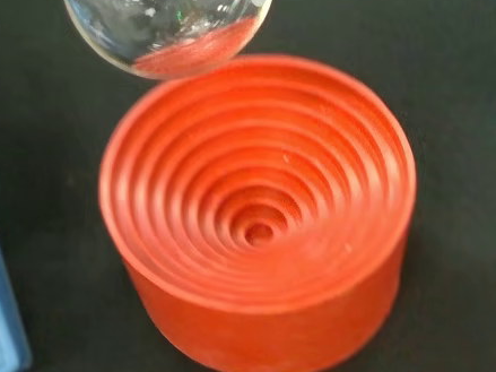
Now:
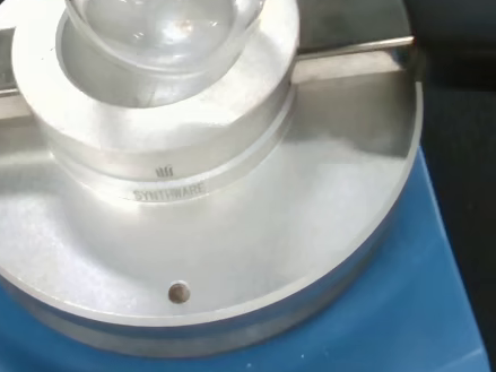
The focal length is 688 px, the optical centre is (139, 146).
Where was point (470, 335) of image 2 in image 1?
out of view
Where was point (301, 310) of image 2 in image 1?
out of view
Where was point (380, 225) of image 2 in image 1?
out of view
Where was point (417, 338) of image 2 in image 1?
out of view
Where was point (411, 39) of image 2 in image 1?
out of view
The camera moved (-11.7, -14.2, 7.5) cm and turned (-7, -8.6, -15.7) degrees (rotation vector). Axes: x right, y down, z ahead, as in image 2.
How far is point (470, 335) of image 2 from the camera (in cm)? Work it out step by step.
In image 1: out of view, so can't triangulate
Depth by eye ≈ 18.6 cm
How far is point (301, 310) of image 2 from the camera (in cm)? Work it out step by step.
In image 1: out of view, so can't triangulate
Depth by eye ≈ 19.0 cm
